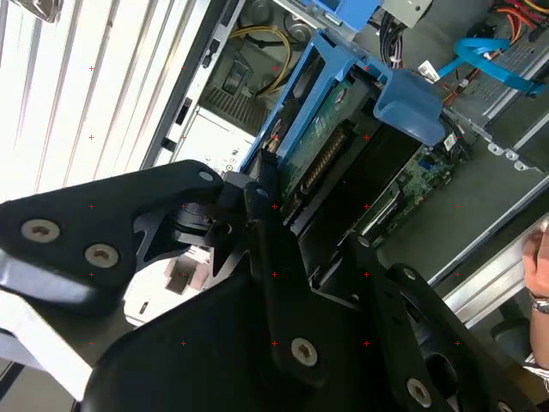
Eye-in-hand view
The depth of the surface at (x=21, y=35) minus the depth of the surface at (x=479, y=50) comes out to 4.8 in.
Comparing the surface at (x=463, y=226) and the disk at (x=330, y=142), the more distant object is the surface at (x=463, y=226).
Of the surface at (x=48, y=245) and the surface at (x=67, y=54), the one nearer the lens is the surface at (x=48, y=245).
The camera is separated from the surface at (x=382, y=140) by 4.3 in.
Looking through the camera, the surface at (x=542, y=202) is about 12.6 in away.
